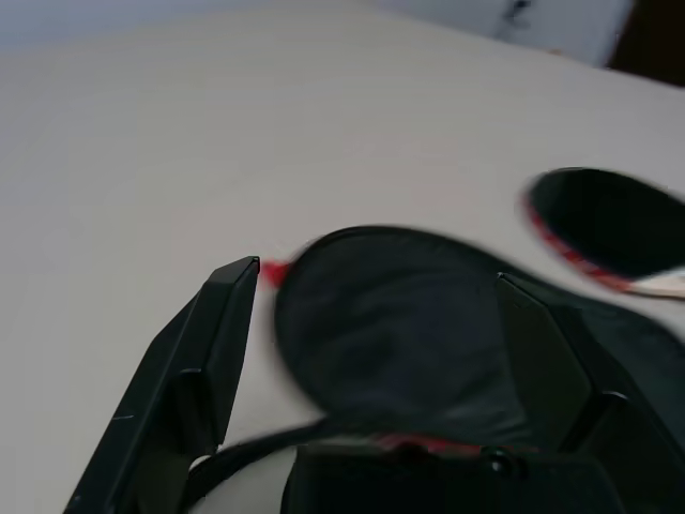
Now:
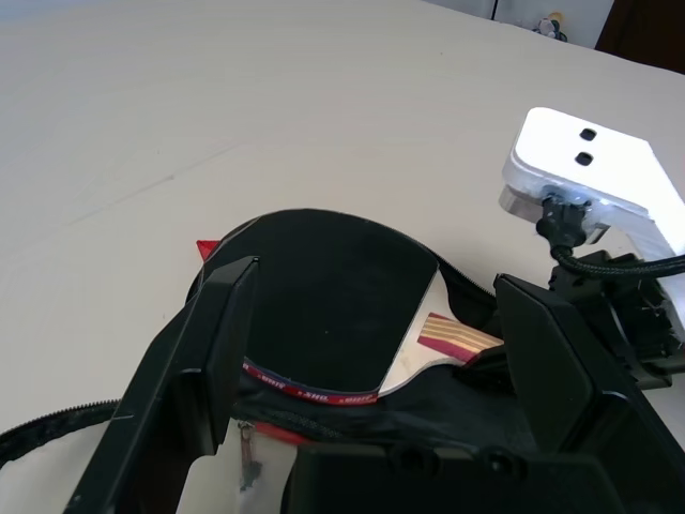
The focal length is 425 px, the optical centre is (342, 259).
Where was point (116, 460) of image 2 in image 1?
on the gripper
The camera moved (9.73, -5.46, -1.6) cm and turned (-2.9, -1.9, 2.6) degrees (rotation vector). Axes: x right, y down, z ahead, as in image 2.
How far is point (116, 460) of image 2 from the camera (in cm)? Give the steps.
Match in image 1: it moves with the camera, so can't triangulate
Depth ~ 6.1 cm
